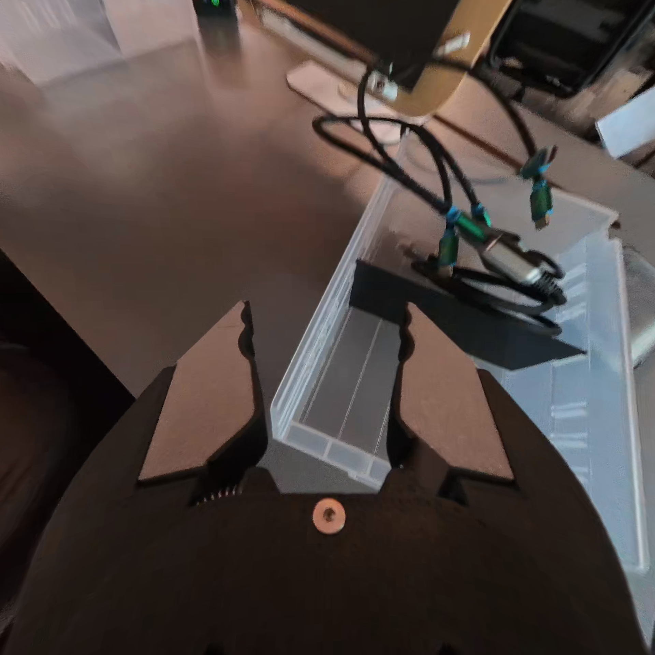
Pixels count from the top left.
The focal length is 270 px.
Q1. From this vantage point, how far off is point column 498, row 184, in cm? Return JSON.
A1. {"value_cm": 28.0}

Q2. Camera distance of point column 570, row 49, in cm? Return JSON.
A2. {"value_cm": 122.9}

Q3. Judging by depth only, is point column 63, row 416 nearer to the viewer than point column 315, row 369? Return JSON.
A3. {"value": false}

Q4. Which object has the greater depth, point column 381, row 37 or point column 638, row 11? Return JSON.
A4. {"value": "point column 638, row 11"}

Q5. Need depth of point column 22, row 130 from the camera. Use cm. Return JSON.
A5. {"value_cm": 35.1}

